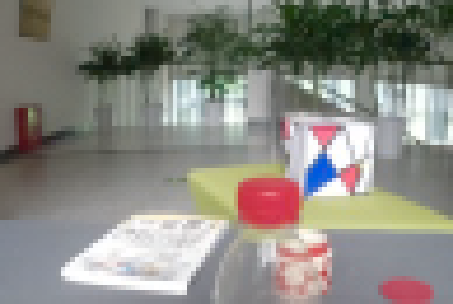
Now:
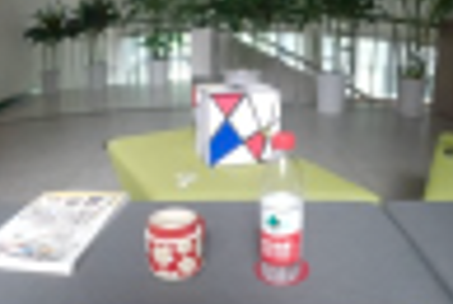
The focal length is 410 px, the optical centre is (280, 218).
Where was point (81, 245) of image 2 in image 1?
[193, 265]
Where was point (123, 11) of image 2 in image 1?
[179, 51]
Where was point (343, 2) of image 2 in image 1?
[400, 45]
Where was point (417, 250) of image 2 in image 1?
out of view
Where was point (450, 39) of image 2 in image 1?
out of view
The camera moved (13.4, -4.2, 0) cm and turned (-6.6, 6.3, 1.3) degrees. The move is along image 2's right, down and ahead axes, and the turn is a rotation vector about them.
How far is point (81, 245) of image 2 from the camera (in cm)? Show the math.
In image 1: (193, 265)
Lens distortion: too large to triangulate
Depth ≈ 68.8 cm
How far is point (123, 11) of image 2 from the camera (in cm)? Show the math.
In image 1: (179, 51)
Lens distortion: too large to triangulate
Depth ≈ 540.2 cm
